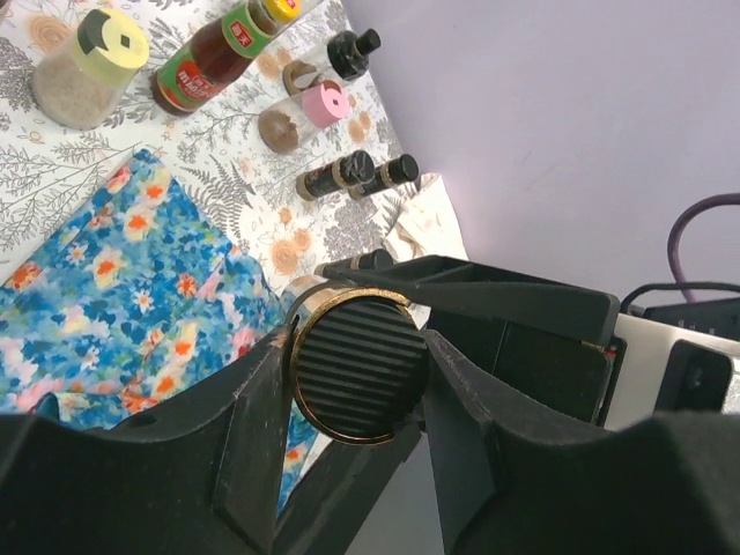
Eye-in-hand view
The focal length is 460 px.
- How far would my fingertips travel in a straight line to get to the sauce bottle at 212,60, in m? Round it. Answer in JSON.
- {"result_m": 0.37}
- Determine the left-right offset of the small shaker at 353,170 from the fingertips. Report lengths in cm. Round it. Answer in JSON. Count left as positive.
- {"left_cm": 1}
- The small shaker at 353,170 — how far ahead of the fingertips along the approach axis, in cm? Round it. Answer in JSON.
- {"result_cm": 37}
